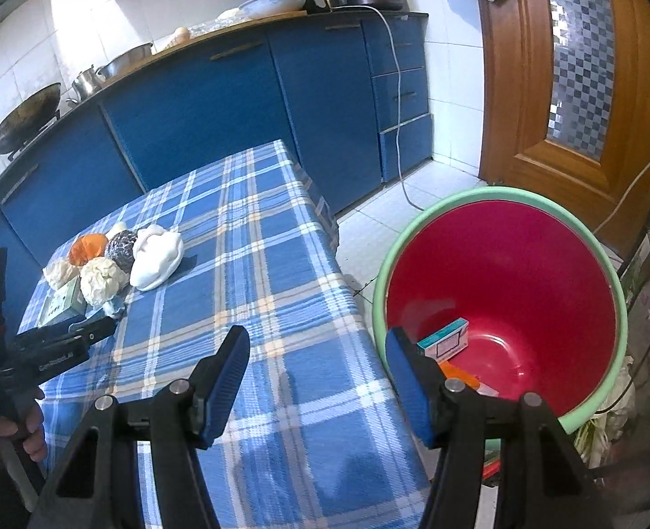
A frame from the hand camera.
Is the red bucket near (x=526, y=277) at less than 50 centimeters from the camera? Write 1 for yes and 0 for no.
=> 1
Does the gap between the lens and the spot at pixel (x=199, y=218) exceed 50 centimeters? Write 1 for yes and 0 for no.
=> 0
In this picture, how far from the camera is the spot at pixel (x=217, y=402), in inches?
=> 2.9
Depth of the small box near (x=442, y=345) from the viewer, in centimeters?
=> 37.1
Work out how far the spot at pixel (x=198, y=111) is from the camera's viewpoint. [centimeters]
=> 57.6
